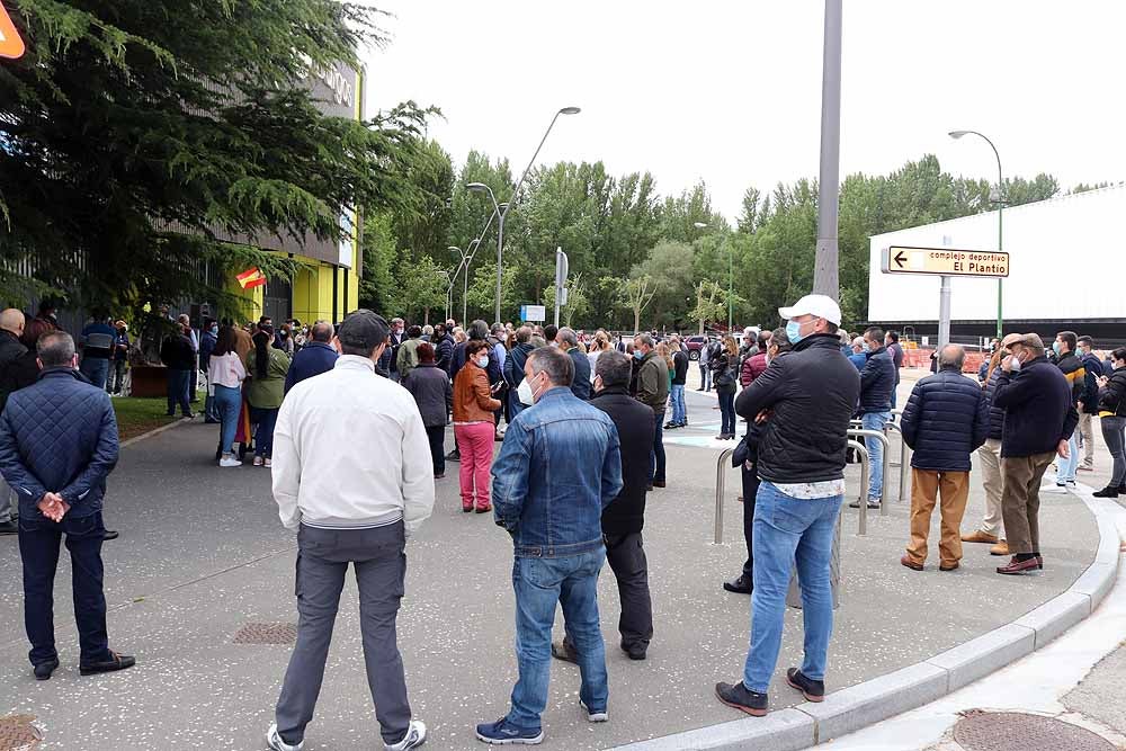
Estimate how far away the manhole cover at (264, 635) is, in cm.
529.3
